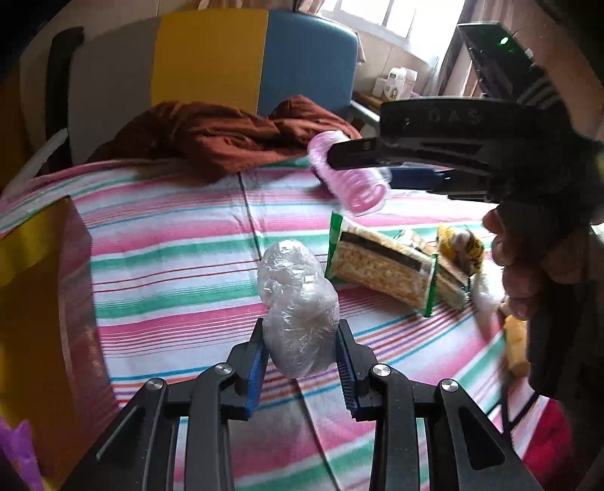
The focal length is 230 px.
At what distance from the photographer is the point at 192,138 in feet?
0.705

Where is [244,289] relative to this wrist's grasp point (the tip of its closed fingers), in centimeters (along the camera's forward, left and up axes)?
(3.8, 4.2, 1.6)

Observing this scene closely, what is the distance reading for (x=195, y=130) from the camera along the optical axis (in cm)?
21.6

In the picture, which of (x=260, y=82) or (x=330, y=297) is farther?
(x=260, y=82)

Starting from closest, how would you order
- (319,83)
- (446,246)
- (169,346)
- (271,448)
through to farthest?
(271,448), (169,346), (446,246), (319,83)

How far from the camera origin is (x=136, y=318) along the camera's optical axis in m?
0.133

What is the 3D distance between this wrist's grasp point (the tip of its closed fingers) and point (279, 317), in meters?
0.029

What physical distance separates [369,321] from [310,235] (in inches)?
3.82

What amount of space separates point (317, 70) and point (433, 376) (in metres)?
0.940

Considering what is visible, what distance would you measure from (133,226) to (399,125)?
0.750 ft

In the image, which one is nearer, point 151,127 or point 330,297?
point 330,297

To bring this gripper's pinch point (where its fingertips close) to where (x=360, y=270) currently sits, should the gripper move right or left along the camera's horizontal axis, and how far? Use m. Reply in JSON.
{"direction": "right", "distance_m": 0.049}

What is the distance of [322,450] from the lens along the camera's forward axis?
0.108 meters

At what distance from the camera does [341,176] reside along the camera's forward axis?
14.1cm

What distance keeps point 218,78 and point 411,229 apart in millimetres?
756

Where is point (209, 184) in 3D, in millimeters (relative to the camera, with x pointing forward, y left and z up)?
(238, 104, 91)

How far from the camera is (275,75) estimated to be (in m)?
0.604

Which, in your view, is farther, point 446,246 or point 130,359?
point 446,246

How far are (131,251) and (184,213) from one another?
64 mm

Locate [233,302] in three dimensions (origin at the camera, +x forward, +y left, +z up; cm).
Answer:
(16.1, 4.8, -2.7)

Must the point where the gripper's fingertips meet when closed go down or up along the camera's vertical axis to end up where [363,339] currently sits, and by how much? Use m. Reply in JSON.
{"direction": "down", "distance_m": 0.021}

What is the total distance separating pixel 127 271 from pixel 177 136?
17.3 centimetres

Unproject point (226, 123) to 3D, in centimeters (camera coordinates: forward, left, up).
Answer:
(23.6, 9.1, 17.3)

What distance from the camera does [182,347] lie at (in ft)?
0.430

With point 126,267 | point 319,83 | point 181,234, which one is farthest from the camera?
point 319,83

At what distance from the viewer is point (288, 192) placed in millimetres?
257

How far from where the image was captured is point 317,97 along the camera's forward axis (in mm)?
709
